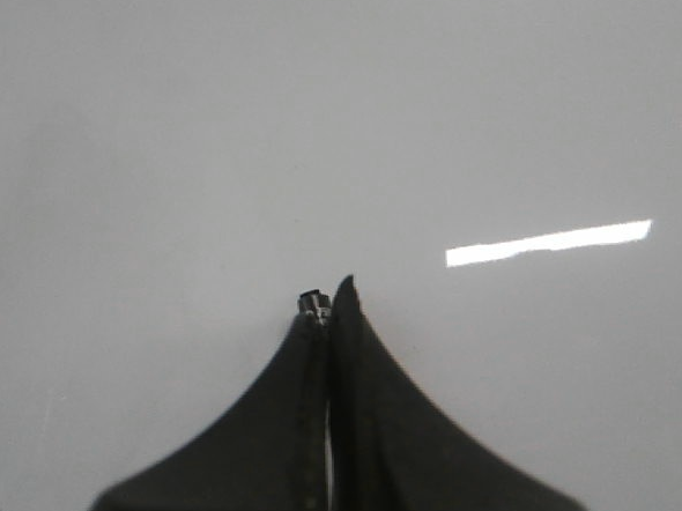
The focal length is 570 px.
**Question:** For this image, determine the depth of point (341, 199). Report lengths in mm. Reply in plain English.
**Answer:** Point (341, 199) lies at roughly 366 mm from the camera.

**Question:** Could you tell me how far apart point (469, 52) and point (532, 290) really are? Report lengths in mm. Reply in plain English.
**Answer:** The vector from point (469, 52) to point (532, 290) has a length of 156 mm.

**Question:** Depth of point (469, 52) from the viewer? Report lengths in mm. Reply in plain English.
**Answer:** Point (469, 52) has a depth from the camera of 363 mm.

